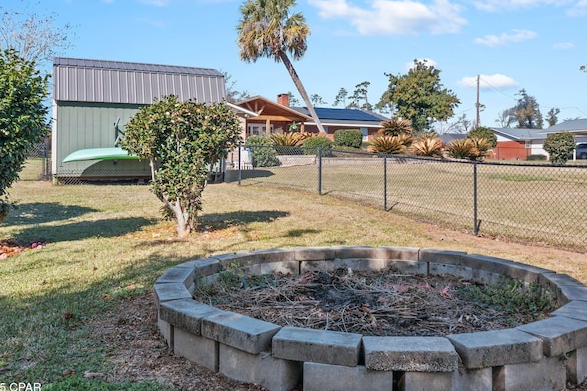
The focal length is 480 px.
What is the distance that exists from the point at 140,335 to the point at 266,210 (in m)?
6.48

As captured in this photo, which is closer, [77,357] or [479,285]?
[77,357]

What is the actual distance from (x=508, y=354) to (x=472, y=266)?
2018mm

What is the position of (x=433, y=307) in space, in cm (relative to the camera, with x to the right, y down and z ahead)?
(102, 82, 351)

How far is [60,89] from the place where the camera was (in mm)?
14944

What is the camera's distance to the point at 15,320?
3.53 m

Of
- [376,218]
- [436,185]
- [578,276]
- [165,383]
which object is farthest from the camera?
[436,185]

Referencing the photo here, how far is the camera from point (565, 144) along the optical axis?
2320cm

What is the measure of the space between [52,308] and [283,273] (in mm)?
1972

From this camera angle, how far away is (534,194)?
38.8 ft

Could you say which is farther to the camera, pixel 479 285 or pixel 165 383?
pixel 479 285

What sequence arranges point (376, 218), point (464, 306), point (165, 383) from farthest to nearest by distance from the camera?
point (376, 218), point (464, 306), point (165, 383)

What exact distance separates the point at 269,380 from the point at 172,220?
593cm

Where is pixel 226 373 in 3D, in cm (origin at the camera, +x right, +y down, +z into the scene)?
(-38, 101, 271)

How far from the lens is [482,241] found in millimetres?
7158

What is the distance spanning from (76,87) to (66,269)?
463 inches

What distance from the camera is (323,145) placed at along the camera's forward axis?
77.7 ft

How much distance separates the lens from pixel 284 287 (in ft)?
12.8

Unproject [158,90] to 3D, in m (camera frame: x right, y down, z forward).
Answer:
(-4.63, -3.60, 16.40)

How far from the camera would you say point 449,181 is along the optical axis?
14.8m

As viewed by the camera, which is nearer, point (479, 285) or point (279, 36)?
point (479, 285)

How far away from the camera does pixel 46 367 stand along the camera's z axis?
2773mm

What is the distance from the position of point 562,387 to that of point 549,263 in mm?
3501
